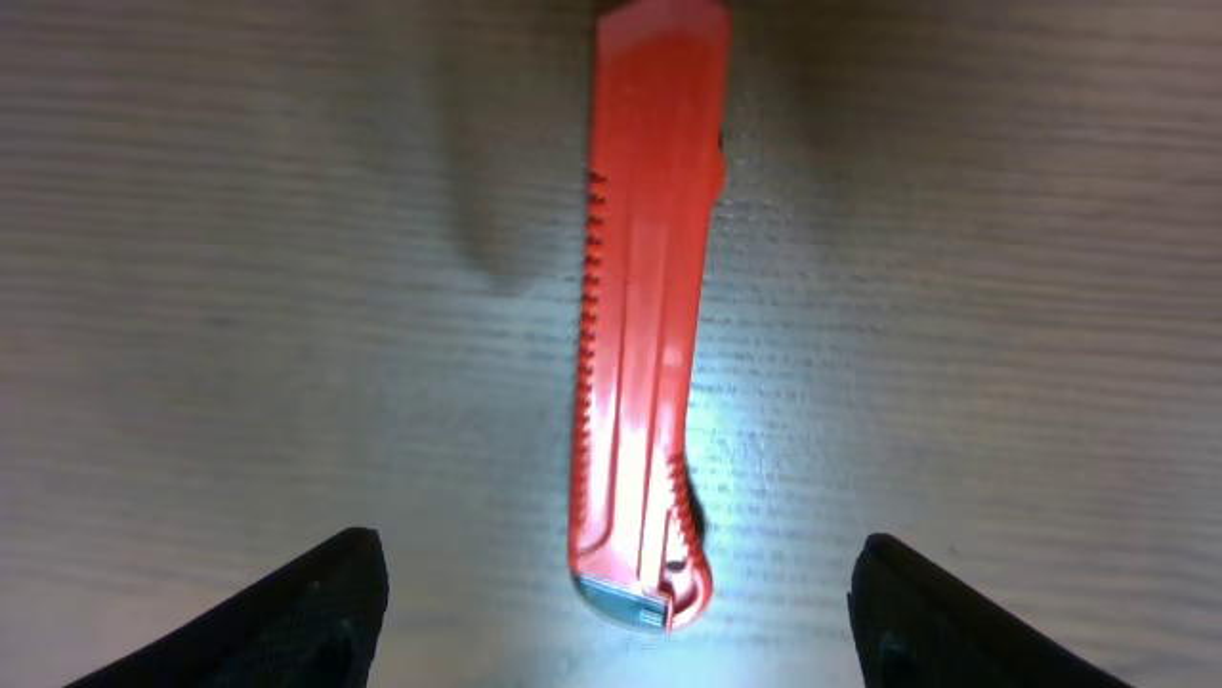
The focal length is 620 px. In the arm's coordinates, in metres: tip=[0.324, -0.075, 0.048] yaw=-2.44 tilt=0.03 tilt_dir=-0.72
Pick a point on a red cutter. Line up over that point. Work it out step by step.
Red cutter: at (638, 562)
Spot straight below the gripper: (612, 407)
Offset right in the image ≈ 0.006 m
Offset up in the image ≈ -0.043 m
Image right, in the arm's axes = (cos(yaw), sin(yaw)) = (cos(-2.44), sin(-2.44)) = (-0.764, -0.645)
Image up, in the arm's axes = (-sin(yaw), cos(yaw)) = (0.645, -0.764)
Move = offset right * image right + offset up * image up = 0.006 * (-0.764, -0.645) + (-0.043) * (0.645, -0.764) = (-0.032, 0.029) m
Goal = tip + move = (0.324, -0.075) + (-0.032, 0.029) = (0.292, -0.046) m
Length of the move = sqrt((-0.032)^2 + 0.029^2) = 0.043 m
Lined up before the move (within 0.02 m)? 0.043 >= 0.02, so no
